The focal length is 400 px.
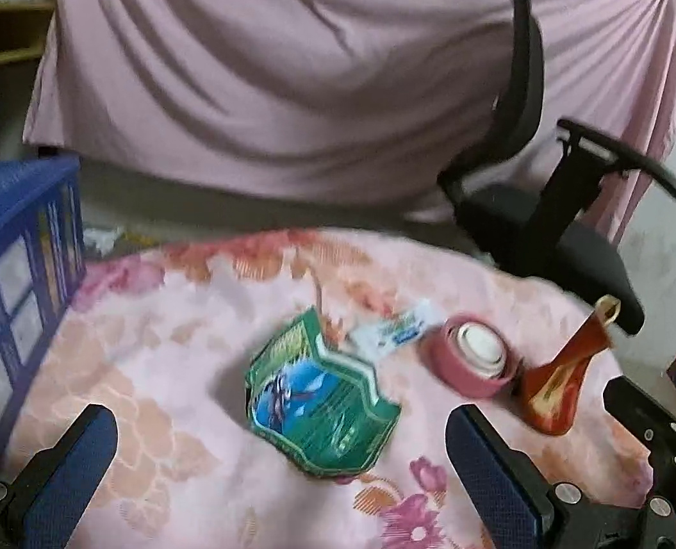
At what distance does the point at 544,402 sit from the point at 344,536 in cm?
15.7

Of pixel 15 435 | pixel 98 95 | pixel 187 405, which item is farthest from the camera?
pixel 98 95

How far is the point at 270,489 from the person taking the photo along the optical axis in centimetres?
12.9

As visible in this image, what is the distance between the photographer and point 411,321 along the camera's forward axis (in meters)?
0.255

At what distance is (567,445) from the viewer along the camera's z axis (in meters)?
0.202

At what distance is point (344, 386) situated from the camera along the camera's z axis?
0.175 m

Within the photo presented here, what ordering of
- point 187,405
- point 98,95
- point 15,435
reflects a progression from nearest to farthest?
1. point 15,435
2. point 187,405
3. point 98,95

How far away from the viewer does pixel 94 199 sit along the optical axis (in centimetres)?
102.5

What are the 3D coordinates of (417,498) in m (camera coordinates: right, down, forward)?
(0.036, 0.092, 0.143)

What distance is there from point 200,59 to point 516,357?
914 mm

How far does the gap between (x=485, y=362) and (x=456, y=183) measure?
0.690 meters

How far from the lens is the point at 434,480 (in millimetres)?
155

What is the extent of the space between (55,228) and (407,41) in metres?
0.932

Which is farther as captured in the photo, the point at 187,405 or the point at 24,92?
the point at 24,92

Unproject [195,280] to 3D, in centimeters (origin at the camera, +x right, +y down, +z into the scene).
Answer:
(-8.7, 0.3, 22.9)

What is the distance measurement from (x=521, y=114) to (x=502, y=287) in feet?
1.319

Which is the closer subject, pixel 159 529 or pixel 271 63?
pixel 159 529

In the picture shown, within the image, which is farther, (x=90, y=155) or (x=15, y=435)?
(x=90, y=155)

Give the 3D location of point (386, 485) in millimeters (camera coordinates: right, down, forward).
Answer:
(23, 86, 144)

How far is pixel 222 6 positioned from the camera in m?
0.741

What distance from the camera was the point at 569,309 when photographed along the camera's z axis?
326mm

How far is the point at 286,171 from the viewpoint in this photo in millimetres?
979

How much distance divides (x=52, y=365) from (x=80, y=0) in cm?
100.9
